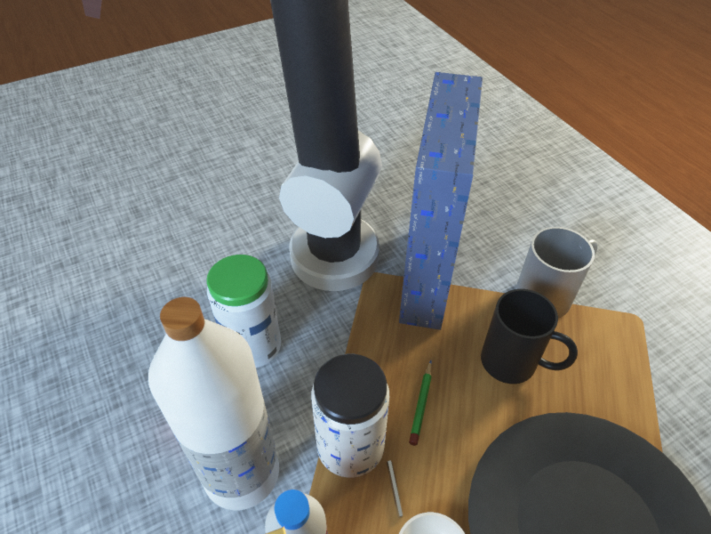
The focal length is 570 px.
Taking depth into account, the jar at <245, 303> and the bottle at <214, 406> are 0.202 m apart.
For the bottle at <214, 406> versus the jar at <245, 303>, closer to the camera is the bottle.
Measured in 3D, the distance from the pencil at <420, 407> to the mug at <559, 255> is 0.302 m.
The camera is separated from the mug at <559, 255> by 0.814 m.
The surface at <331, 499> appears at a camera distance of 0.643 m.
The camera is separated from the pencil at <420, 407> by 0.706 m.
Checking the surface at <332, 440> against the surface at <154, 377>, the one with less depth is the surface at <154, 377>.
